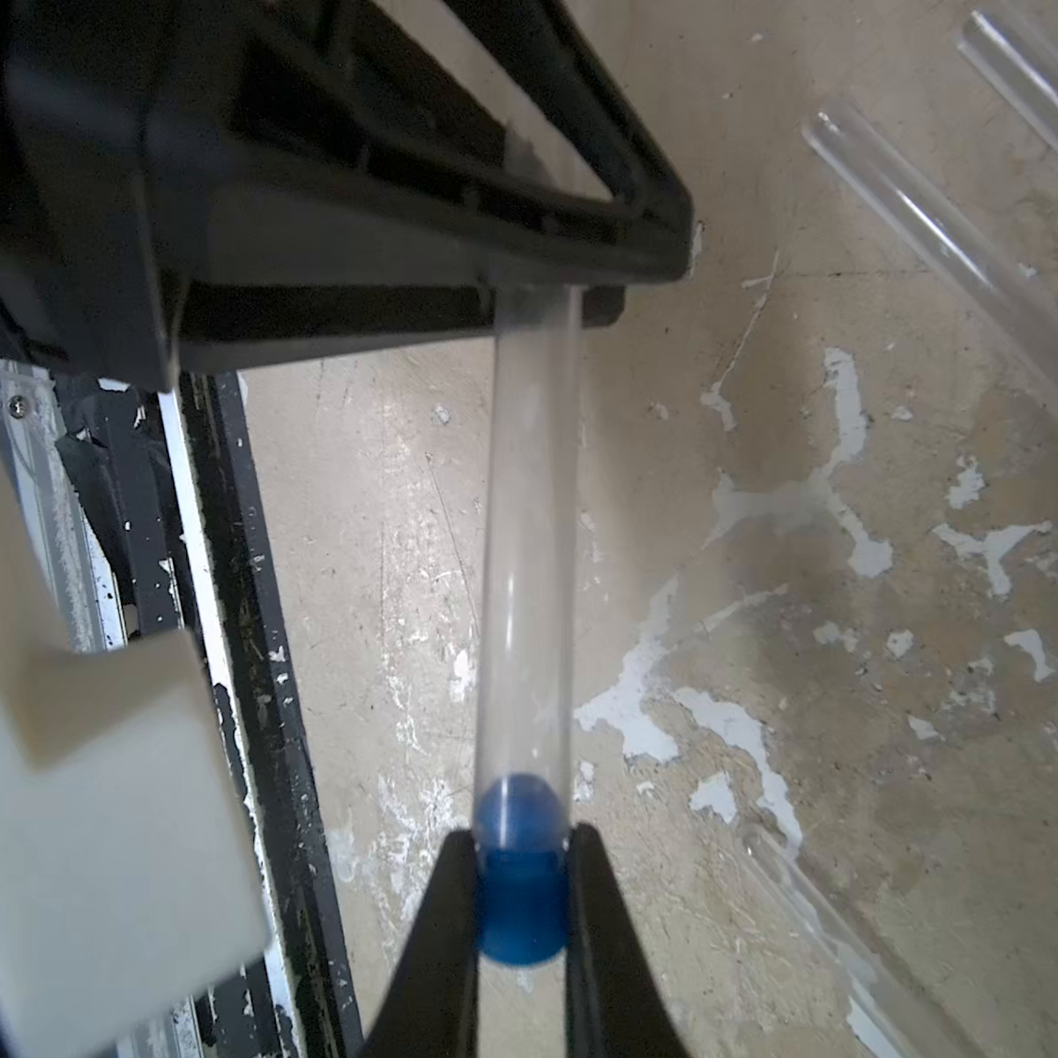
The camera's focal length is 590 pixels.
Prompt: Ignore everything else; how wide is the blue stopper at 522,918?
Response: Roughly 0.013 meters.

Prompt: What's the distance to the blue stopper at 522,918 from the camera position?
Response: It's about 0.081 meters away.

